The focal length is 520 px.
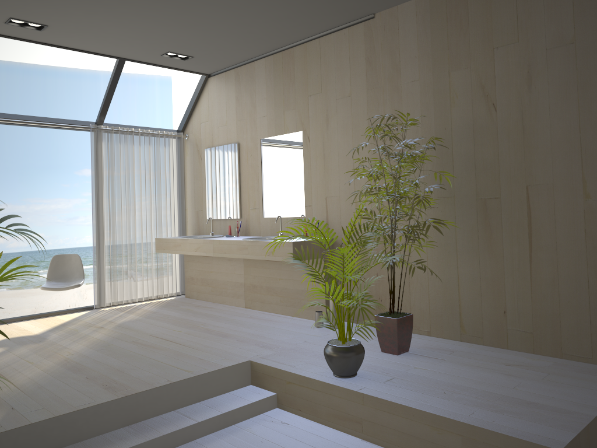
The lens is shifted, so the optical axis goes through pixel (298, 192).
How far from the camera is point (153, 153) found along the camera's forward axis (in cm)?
637

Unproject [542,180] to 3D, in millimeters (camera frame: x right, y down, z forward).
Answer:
(1668, -85, 3529)

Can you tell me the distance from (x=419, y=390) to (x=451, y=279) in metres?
1.28

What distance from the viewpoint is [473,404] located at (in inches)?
106

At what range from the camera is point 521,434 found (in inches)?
91.7

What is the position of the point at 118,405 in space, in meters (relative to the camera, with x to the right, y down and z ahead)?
(-1.03, 1.22, 2.97)

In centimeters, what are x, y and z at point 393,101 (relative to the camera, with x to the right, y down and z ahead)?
(81, -78, 440)

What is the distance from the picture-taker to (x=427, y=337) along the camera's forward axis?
13.5 ft

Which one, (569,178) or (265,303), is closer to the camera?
(569,178)

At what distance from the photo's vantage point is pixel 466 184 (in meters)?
3.93

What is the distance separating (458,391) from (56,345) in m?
3.22

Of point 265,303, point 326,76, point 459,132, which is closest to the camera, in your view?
point 459,132

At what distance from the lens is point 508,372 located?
10.5 ft

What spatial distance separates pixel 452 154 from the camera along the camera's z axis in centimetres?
401

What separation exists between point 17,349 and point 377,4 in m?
4.10

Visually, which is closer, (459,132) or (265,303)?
(459,132)

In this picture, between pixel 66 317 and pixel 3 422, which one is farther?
pixel 66 317

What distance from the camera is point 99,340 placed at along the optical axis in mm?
4373

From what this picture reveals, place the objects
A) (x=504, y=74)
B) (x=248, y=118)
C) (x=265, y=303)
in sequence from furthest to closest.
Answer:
(x=248, y=118) > (x=265, y=303) > (x=504, y=74)

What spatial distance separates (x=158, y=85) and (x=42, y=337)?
1303 centimetres

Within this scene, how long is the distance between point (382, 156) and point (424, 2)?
130 cm

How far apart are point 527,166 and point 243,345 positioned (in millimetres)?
2498

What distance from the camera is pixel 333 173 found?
16.1 ft
